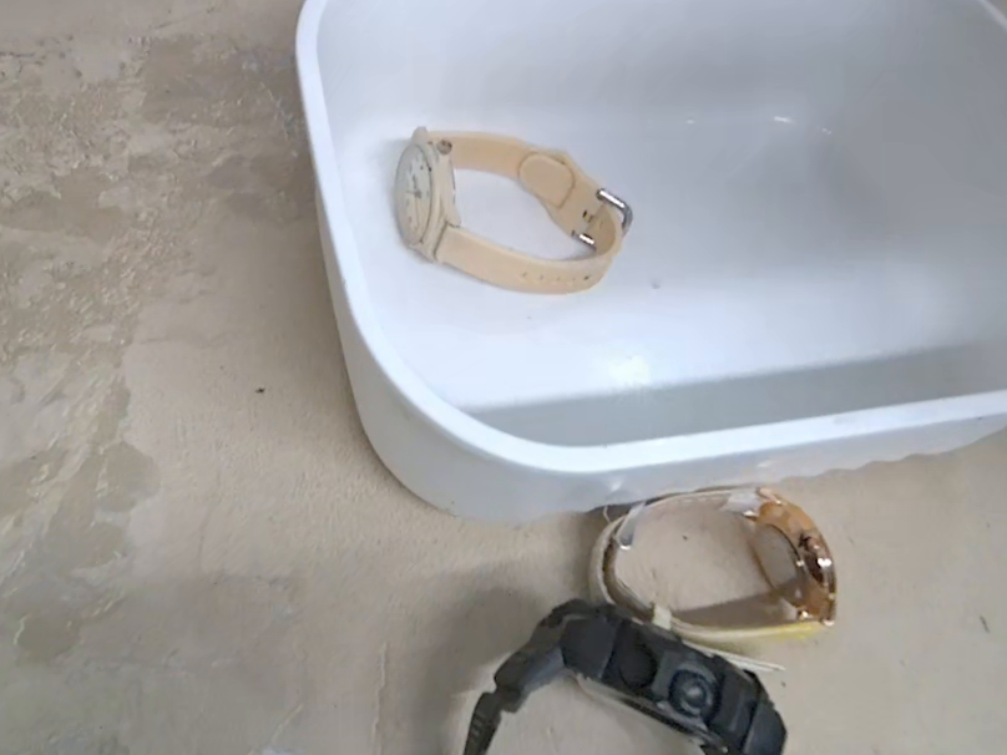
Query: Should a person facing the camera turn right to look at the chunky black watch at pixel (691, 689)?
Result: no
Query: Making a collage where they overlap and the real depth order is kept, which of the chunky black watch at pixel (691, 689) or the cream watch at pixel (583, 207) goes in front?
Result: the chunky black watch
